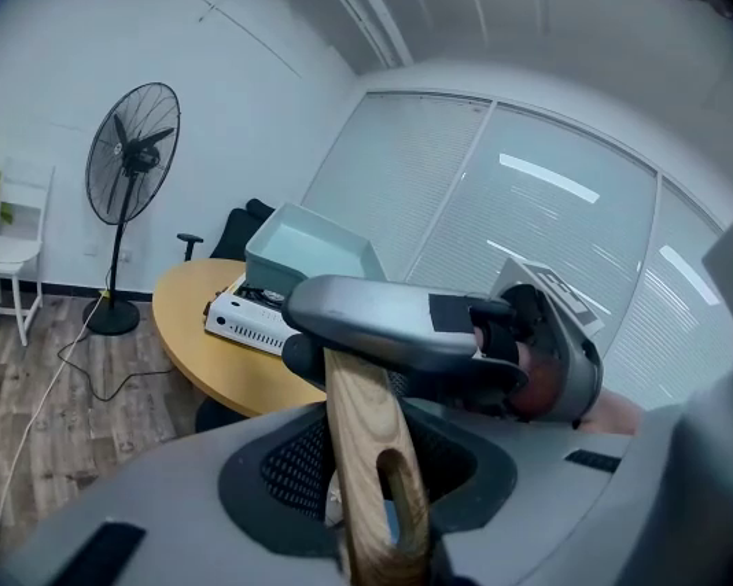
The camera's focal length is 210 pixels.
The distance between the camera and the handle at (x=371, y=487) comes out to 0.062 metres.
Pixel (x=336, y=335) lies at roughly 0.077 metres from the camera.
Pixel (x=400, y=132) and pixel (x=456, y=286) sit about 1.083 metres from each other.
